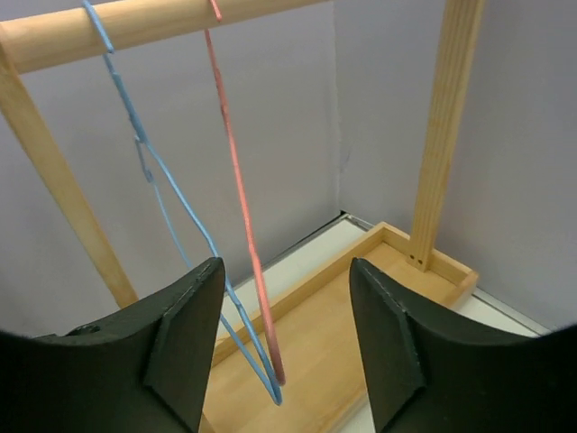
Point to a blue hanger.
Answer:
(175, 186)

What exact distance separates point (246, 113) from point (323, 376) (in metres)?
0.491

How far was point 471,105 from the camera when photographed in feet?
1.870

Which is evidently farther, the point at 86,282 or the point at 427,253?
the point at 427,253

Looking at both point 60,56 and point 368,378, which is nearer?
point 368,378

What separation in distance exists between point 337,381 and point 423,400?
1.908ft

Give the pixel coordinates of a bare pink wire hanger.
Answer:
(236, 180)

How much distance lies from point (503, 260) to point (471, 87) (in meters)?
0.325

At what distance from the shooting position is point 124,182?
576 millimetres

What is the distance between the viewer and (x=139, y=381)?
70mm

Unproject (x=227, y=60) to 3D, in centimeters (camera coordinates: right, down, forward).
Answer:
(-10.0, -26.3, 60.1)

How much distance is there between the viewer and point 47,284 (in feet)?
1.855

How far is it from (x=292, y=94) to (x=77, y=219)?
54.8 centimetres

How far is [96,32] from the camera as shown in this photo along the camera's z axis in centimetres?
22.5

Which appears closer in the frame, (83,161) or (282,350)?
(83,161)

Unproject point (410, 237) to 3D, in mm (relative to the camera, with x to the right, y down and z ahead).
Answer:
(261, 47, 746)

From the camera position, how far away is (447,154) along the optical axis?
0.590 metres

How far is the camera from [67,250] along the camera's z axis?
0.562 meters

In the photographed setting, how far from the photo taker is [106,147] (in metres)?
0.535
